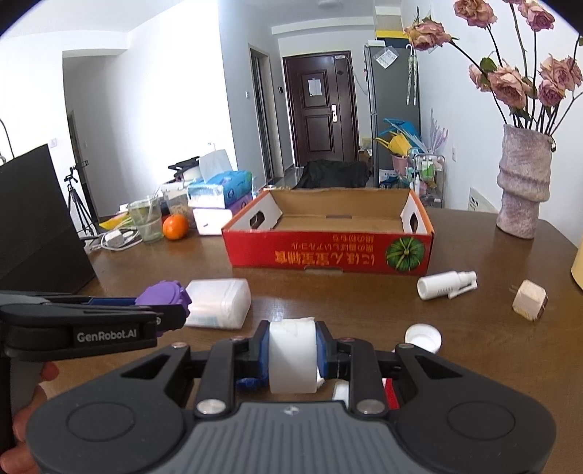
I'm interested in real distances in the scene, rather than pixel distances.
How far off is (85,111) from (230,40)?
2494 mm

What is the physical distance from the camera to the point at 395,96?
7.766 ft

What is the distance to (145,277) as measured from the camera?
468mm

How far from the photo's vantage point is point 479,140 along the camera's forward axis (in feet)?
3.557

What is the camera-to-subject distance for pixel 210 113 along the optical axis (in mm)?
2482

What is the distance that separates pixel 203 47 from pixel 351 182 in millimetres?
2226

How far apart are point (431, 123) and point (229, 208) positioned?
2.306 meters

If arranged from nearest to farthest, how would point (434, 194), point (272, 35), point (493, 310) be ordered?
point (493, 310)
point (434, 194)
point (272, 35)

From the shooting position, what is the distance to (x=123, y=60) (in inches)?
87.46

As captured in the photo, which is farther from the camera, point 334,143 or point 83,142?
point 334,143

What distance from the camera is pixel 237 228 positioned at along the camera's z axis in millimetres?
464

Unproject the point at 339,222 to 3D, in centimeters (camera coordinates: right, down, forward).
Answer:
(9.9, -8.8, 57.7)

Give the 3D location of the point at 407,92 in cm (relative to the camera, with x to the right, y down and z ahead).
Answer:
(122.3, -183.7, 229.9)

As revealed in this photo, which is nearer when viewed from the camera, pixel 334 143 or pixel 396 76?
pixel 396 76

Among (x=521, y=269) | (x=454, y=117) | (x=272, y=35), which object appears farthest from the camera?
(x=272, y=35)

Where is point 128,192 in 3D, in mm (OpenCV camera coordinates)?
(-2358, -1017, 3278)

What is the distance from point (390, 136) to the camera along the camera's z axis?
2420 mm

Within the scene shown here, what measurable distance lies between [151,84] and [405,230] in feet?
11.087

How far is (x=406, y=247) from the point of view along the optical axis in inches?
14.26

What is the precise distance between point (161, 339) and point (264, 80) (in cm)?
425.6

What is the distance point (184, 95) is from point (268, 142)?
152.2cm

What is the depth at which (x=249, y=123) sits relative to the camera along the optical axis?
2973mm

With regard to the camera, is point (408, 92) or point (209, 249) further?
point (408, 92)
